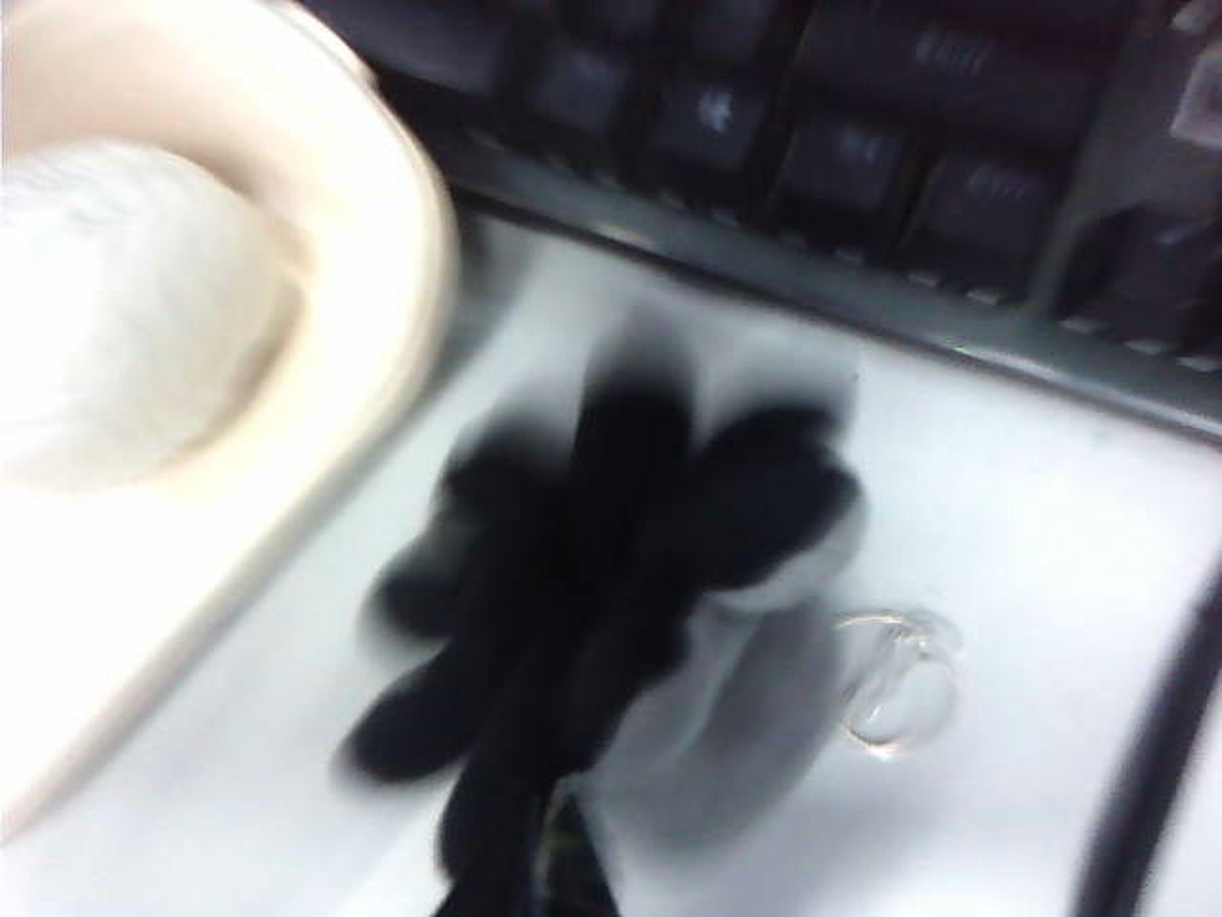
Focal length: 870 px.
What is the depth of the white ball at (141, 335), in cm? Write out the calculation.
Real size ≈ 6.2 cm
Edges: (141, 146), (141, 472)
Size in the image = 472 - 146 = 326 px
Depth = focal length × real size / size in the image = 870 × 6.2 / 326 = 16.5 cm
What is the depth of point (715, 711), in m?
0.17
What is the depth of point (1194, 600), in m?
0.16
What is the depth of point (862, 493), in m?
0.17
